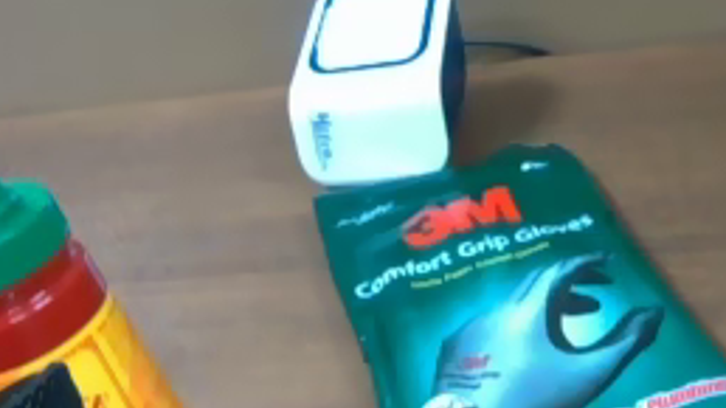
how much deeper in the frame is pixel [18, 91] than pixel [710, 246]
No need to be exact. 37 cm
Okay, pixel [569, 21] versus pixel [15, 26]: which one's closer to the camera? pixel [569, 21]
Which is at less depth: pixel [296, 209] or pixel [198, 372]? pixel [198, 372]
depth of pixel [268, 85]
No need to be exact. 70 cm
How far is it from pixel [569, 21] over to pixel [18, 91]? No need to be exact. 45 cm
distance from pixel [296, 209] to pixel [198, 372]? No need to be exact. 13 cm
Estimate the true distance between pixel [15, 26] and pixel [710, 246]. No need to be exact. 56 cm
